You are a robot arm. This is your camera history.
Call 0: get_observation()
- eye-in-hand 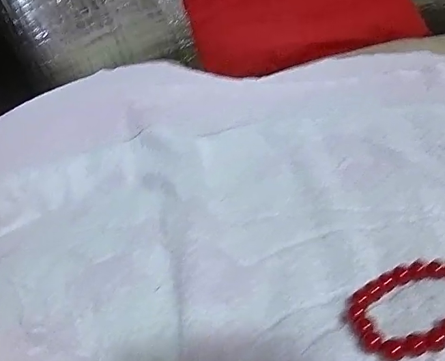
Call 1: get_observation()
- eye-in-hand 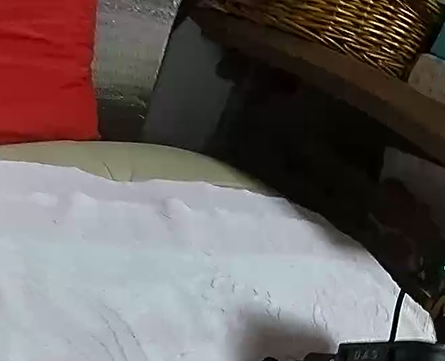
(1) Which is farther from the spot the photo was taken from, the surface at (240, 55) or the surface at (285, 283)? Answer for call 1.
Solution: surface at (240, 55)
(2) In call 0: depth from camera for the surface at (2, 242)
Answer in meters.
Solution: 0.430
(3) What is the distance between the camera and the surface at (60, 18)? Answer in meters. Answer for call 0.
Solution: 0.875
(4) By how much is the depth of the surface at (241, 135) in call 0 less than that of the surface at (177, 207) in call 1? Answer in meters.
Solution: 0.113
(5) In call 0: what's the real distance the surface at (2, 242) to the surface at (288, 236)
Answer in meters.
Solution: 0.344
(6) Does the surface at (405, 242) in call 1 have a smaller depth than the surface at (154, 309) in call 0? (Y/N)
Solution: N.
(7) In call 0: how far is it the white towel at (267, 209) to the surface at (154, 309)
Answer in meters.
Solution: 0.098
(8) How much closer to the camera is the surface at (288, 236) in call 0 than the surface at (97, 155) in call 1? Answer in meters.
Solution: 0.411
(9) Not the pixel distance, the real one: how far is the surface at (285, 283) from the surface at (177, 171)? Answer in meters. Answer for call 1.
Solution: 0.302
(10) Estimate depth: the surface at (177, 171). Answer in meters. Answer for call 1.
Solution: 0.683
